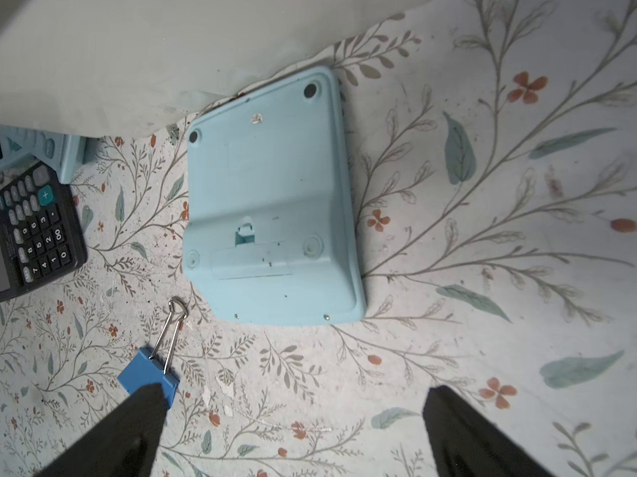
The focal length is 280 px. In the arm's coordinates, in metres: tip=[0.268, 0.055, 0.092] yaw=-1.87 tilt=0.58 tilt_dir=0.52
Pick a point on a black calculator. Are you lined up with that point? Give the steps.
Black calculator: pixel (24, 228)
Where the gripper would land: (359, 316)
Gap right in the image ~ -0.384 m
Gap up in the image ~ 0.043 m
Image right, in the arm's axes = (cos(yaw), sin(yaw)) = (cos(-1.87), sin(-1.87)) = (-0.295, -0.956)
Image up, in the arm's axes = (-sin(yaw), cos(yaw)) = (0.956, -0.295)
Move = gap right * image right + gap up * image up = -0.384 * (-0.295, -0.956) + 0.043 * (0.956, -0.295) = (0.154, 0.354) m
Goal = tip + move = (0.268, 0.055) + (0.154, 0.354) = (0.422, 0.409) m
Distance to move = sqrt(0.154**2 + 0.354**2) = 0.386 m
Lined up (within 0.02 m)? 0.386 >= 0.02, so no
